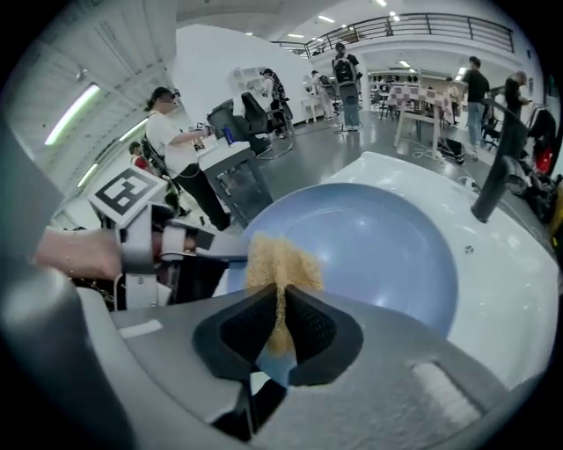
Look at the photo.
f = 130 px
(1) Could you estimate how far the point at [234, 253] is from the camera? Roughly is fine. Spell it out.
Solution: One hundred thirty-five millimetres.
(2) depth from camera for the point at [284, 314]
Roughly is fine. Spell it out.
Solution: Ninety-nine millimetres.
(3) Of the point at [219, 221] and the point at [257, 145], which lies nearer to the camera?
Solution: The point at [219, 221].
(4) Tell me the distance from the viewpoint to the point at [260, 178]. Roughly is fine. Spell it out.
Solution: One thousand ninety-six millimetres.
